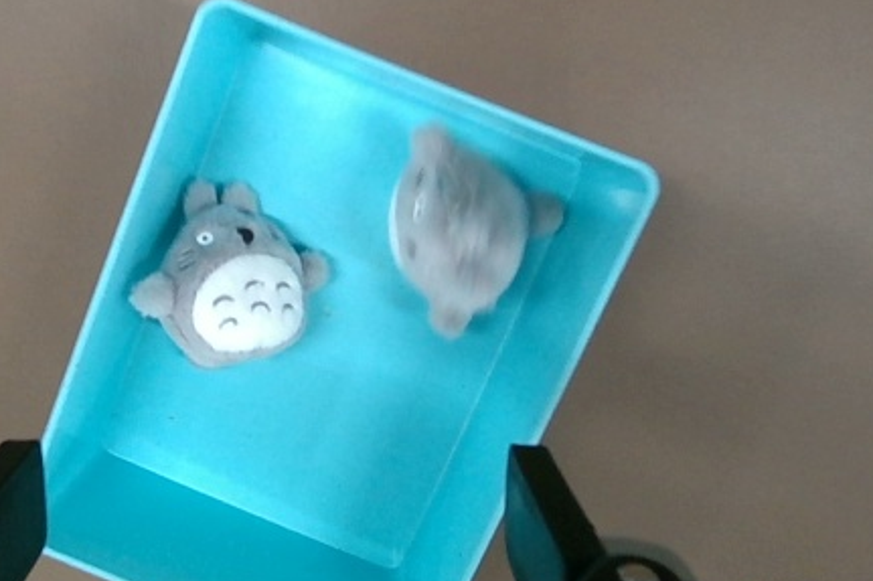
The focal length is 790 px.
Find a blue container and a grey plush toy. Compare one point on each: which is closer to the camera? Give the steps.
Blue container: pixel (302, 496), depth ≈ 52.5 cm
Grey plush toy: pixel (225, 294), depth ≈ 43.6 cm
Compare the depths: 43.6 < 52.5
Closer: grey plush toy
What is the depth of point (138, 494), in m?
0.503
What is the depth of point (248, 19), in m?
0.411
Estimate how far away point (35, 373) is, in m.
0.524
